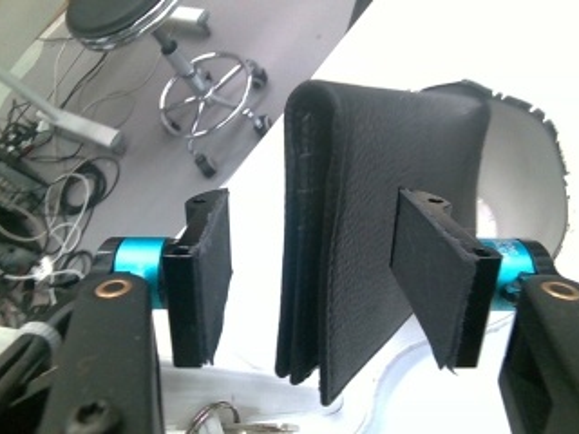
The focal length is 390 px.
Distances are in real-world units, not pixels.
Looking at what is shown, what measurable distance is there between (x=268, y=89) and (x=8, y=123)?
123.5 cm

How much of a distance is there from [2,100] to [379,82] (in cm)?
208.8

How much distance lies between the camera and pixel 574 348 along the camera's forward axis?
0.06 meters

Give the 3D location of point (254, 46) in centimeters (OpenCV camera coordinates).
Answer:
(-12.5, -60.2, 137.7)

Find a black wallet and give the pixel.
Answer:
[366,245]

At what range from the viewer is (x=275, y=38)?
1.36 metres

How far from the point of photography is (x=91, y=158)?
1.43 m

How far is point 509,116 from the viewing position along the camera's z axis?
0.742 feet

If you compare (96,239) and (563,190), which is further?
(96,239)

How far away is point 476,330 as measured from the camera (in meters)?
0.08

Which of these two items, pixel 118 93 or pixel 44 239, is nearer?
pixel 44 239

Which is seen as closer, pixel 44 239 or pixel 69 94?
pixel 44 239

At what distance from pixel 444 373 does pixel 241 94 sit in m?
1.13

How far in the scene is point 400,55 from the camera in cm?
37.3

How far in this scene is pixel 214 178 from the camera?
1203 mm

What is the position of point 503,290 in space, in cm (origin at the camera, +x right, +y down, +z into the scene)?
(4.4, 1.5, 8.2)

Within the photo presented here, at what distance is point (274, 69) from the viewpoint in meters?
1.30

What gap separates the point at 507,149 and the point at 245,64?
1.08 meters
